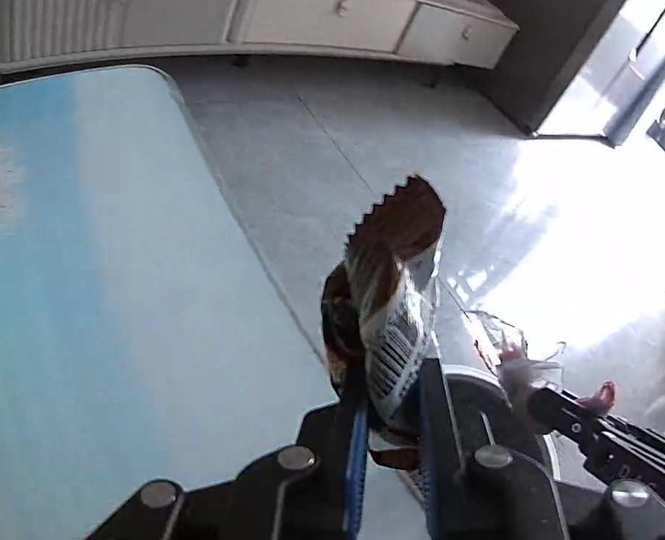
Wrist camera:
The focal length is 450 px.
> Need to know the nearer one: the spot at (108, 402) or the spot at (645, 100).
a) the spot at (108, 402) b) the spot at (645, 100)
a
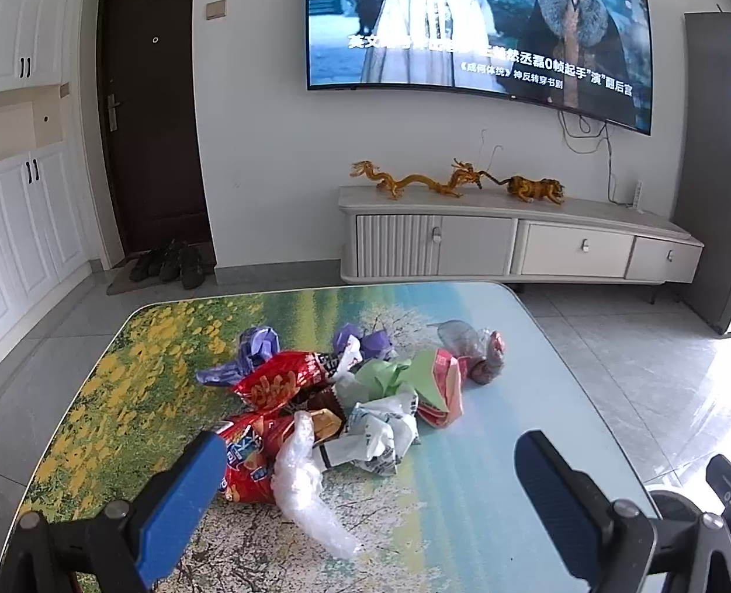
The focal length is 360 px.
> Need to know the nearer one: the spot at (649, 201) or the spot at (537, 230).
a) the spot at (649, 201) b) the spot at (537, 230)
b
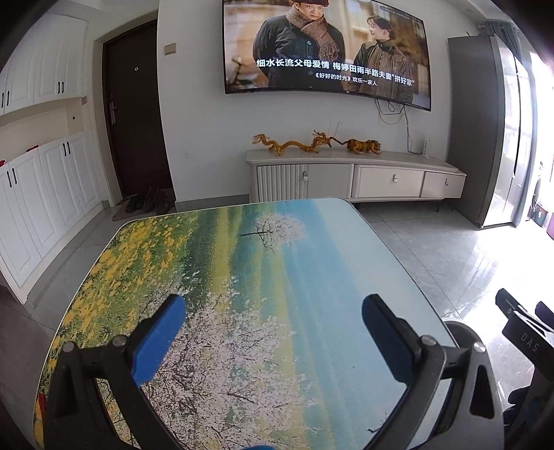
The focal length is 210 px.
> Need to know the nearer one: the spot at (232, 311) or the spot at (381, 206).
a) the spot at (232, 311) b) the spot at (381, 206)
a
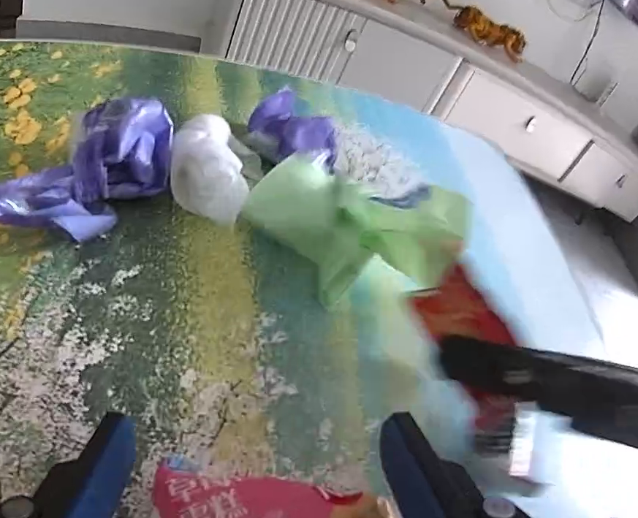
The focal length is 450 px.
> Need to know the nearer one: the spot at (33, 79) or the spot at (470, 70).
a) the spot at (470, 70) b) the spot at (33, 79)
b
